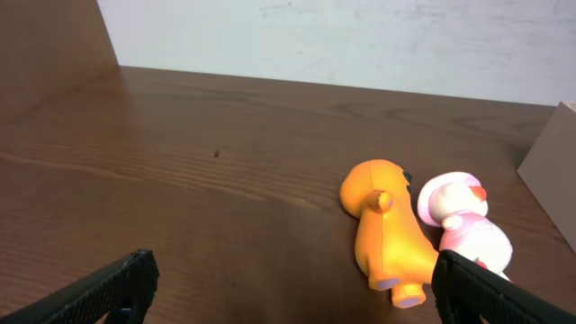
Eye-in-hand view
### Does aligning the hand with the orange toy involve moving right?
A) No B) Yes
B) Yes

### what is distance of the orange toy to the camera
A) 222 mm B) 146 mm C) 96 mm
A) 222 mm

